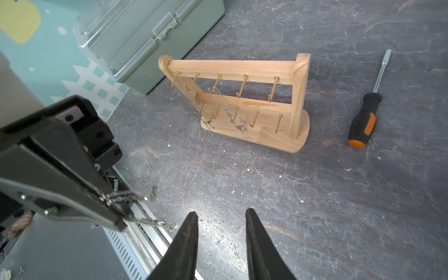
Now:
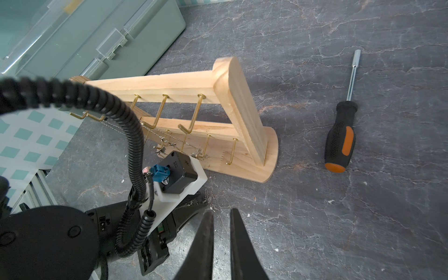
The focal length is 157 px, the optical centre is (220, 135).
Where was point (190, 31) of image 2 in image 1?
[229, 17]
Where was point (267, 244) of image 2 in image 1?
[294, 197]
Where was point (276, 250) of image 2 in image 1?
[302, 201]
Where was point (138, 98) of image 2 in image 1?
[218, 76]
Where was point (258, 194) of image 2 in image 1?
[289, 162]
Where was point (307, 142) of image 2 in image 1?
[334, 124]
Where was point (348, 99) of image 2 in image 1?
[375, 91]
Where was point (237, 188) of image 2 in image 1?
[271, 156]
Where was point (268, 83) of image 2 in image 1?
hidden
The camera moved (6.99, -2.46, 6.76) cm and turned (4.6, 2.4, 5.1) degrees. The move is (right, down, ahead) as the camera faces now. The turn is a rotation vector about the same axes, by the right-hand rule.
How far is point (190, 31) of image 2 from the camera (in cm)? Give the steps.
Match in image 1: (229, 17)
Lens distortion: small, but non-square pixels can throw off triangulation
Estimated depth ~ 49.3 cm
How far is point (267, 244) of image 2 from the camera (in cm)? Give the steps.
Match in image 1: (294, 197)
Lens distortion: small, but non-square pixels can throw off triangulation
Estimated depth ~ 21.9 cm
